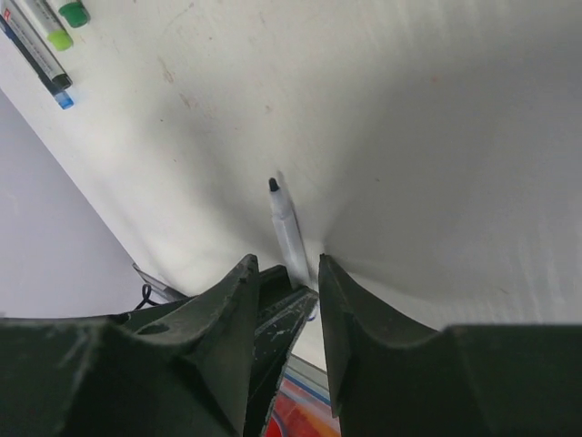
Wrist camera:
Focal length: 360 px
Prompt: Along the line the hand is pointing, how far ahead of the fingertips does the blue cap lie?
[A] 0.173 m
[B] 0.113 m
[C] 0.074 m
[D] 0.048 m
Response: [A]

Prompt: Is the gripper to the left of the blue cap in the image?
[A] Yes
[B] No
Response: [B]

